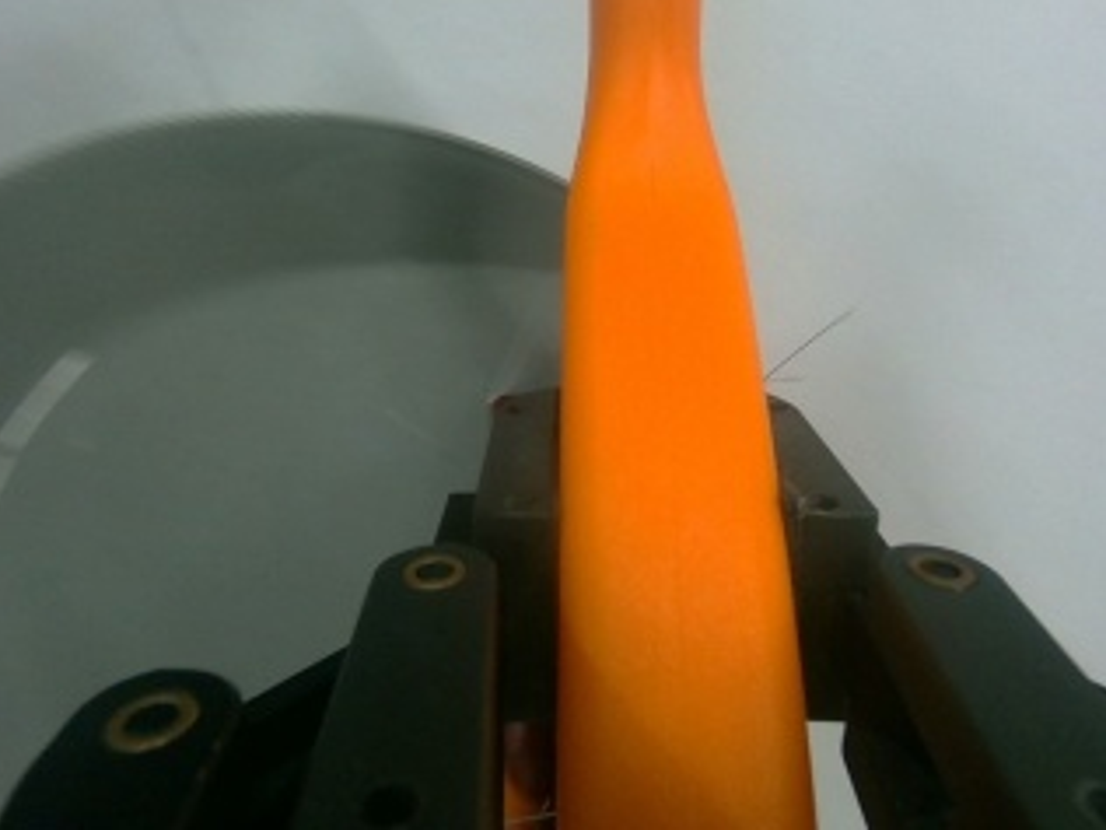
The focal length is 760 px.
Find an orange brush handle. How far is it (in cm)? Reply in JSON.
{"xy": [680, 663], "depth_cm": 6.9}
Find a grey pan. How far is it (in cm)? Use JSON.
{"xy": [180, 348], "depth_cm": 17.6}
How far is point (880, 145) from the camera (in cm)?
20.1
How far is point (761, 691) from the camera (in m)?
0.068
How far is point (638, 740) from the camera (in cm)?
6.7
